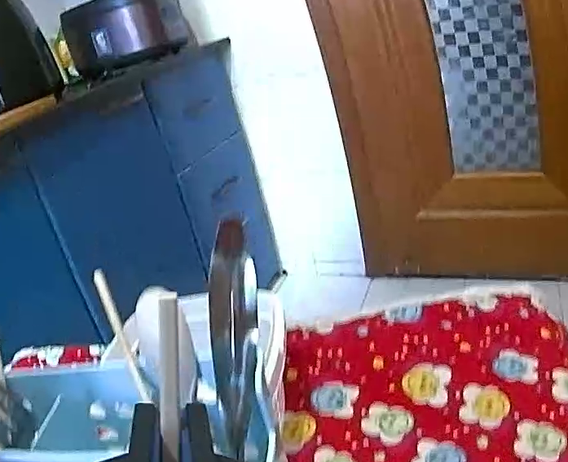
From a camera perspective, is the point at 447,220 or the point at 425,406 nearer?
the point at 425,406

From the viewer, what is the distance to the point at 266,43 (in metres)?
1.33

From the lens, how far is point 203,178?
4.108ft

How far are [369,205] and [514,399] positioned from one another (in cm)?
112.0

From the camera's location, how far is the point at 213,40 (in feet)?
4.49

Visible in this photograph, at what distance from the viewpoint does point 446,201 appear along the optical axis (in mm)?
1339

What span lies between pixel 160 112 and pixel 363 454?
0.95 m

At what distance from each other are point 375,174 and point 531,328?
1.02 metres

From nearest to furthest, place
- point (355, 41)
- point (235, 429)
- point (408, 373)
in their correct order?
point (235, 429)
point (408, 373)
point (355, 41)

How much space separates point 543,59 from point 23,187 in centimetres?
119.2

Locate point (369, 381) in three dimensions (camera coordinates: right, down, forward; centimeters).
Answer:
(7.1, 11.6, 38.1)

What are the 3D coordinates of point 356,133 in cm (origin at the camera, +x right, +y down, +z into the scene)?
(20.3, -26.5, 134.0)

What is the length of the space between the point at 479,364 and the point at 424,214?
105.3cm

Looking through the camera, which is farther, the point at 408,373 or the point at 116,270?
the point at 116,270

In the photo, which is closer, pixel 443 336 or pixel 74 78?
pixel 443 336

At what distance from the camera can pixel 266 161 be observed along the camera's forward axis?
151.1 centimetres

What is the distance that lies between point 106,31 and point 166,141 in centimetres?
32.8

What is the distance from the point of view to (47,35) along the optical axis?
137.9 cm

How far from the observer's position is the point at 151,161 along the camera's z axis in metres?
1.07

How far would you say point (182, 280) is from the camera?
1164 mm

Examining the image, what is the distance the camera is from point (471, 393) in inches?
13.48

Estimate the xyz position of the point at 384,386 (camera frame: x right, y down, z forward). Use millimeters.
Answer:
(82, 117, 372)

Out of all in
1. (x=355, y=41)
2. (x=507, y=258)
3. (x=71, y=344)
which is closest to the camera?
(x=71, y=344)
